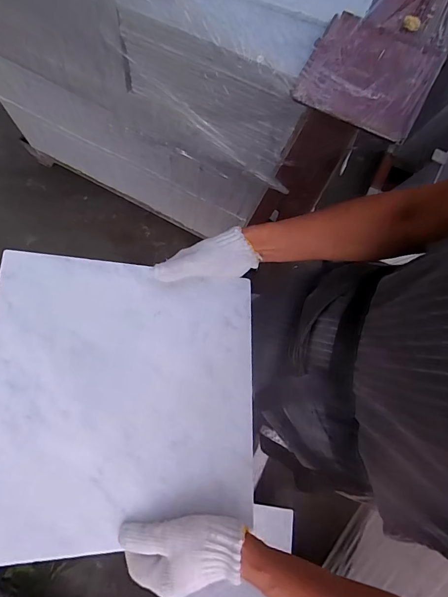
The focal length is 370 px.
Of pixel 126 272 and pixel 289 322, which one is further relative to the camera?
pixel 289 322

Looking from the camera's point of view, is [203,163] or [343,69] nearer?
[343,69]

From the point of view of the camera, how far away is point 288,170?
646mm

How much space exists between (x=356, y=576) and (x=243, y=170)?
0.981 metres

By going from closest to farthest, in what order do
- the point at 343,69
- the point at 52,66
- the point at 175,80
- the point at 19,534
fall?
1. the point at 19,534
2. the point at 343,69
3. the point at 175,80
4. the point at 52,66

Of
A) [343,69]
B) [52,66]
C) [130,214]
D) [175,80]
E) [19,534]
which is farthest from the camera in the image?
[130,214]

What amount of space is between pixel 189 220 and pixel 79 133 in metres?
0.406

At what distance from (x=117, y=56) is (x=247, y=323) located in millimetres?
498

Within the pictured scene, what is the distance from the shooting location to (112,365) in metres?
0.422

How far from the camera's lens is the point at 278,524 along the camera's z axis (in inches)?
43.34

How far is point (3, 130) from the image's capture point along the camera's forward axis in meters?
1.525

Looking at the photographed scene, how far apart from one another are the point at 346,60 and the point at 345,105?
0.063 metres

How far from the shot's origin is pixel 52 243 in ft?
4.829

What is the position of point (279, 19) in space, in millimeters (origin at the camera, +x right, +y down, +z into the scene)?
(73, -370, 463)

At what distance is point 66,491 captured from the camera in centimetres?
37.9

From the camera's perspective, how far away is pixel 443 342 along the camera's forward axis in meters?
0.243

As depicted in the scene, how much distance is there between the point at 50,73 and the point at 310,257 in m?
0.730

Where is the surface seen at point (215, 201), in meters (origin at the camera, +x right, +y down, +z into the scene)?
(-0.024, -0.255, 0.939)

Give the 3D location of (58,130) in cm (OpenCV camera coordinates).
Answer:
(-48.8, -49.8, 102.6)

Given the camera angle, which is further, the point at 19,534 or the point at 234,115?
the point at 234,115

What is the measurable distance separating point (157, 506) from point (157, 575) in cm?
5.9

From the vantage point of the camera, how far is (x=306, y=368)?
17.93 inches

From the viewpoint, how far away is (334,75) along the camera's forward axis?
43.1 cm
